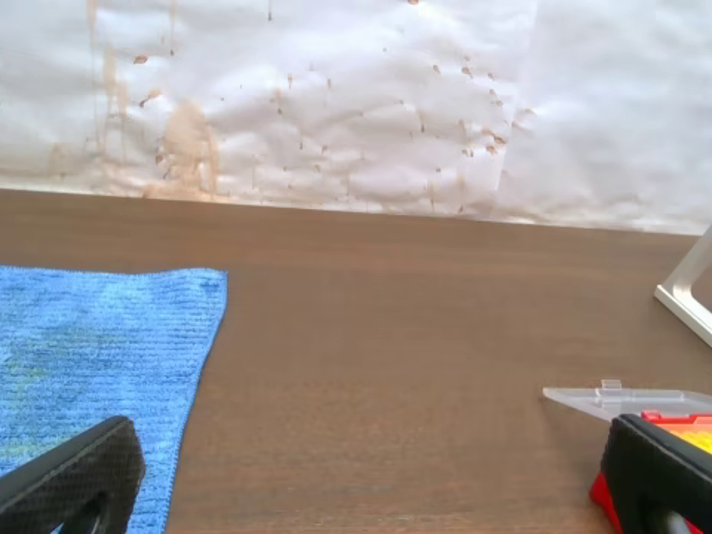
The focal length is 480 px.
Identify whichever of the spot at pixel (631, 485) and the spot at pixel (97, 52) lies farther from the camera.
[A] the spot at pixel (97, 52) [B] the spot at pixel (631, 485)
A
Identify whichever of the spot at pixel (367, 384) and the spot at pixel (570, 227) lies farther from the camera.
[A] the spot at pixel (367, 384) [B] the spot at pixel (570, 227)
B
Identify whichever of the spot at pixel (485, 316) and the spot at pixel (542, 58) lies farther from the camera.
[A] the spot at pixel (485, 316) [B] the spot at pixel (542, 58)
B
